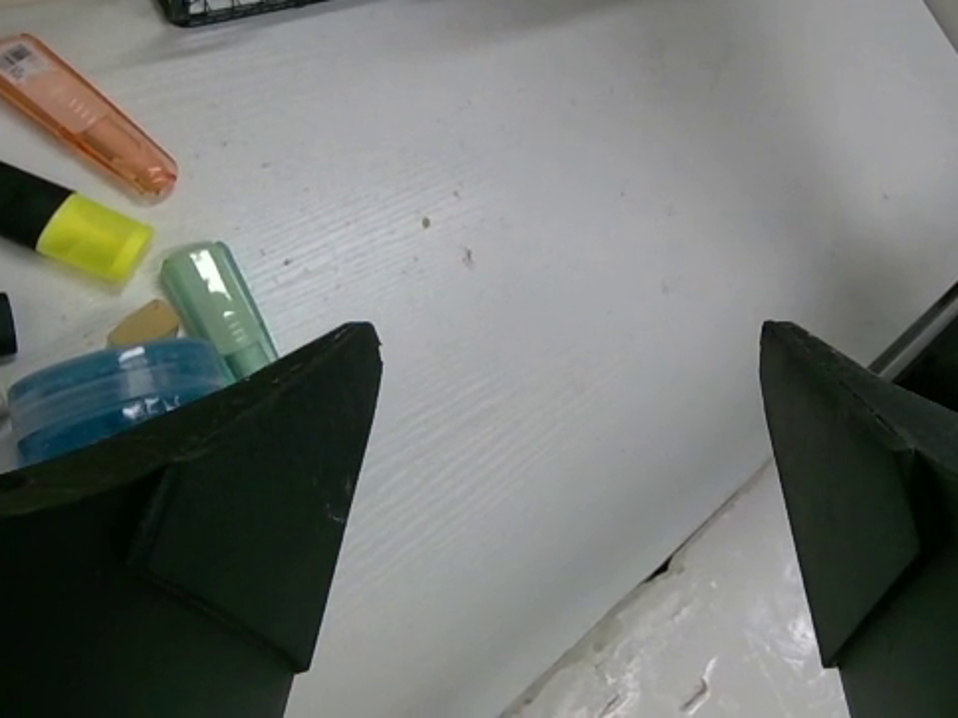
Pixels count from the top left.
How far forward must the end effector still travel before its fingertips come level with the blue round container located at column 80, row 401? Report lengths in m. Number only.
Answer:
0.034
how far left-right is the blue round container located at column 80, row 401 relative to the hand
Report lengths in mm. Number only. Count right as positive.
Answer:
-155
